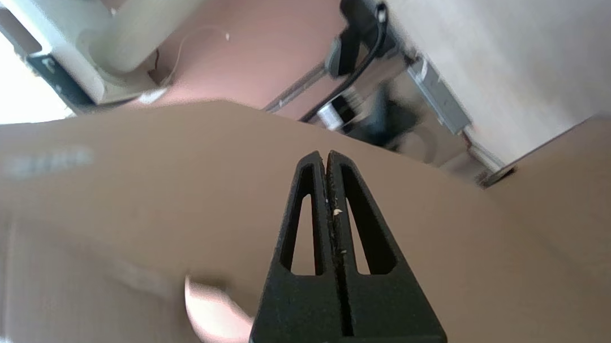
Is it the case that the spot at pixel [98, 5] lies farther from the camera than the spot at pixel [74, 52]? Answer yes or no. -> yes
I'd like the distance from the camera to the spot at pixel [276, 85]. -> 1.43 m
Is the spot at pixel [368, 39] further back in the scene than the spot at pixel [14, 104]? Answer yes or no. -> no
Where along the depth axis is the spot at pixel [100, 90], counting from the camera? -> 1.02 m
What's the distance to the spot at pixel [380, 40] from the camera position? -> 1.17 m
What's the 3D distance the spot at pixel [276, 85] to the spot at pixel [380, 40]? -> 0.44 m
